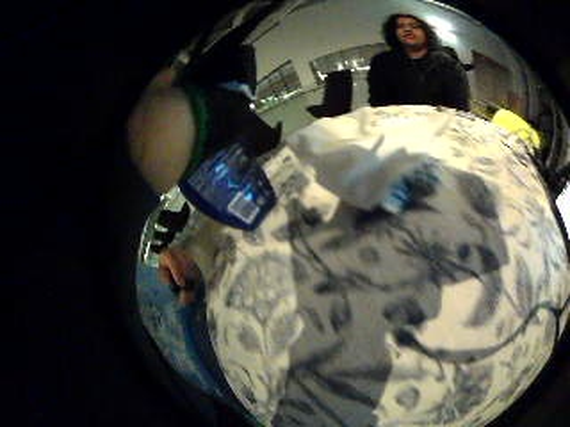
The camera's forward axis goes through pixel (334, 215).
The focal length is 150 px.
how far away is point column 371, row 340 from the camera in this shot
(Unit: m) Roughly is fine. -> 0.08 meters.
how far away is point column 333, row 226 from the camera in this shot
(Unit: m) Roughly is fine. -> 0.16 meters.
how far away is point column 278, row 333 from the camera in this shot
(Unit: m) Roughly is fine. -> 0.10 meters.
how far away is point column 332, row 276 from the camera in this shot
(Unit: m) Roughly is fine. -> 0.13 meters.
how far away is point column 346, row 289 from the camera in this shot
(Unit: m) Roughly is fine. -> 0.11 meters.
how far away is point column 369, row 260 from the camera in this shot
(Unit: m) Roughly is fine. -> 0.12 meters.
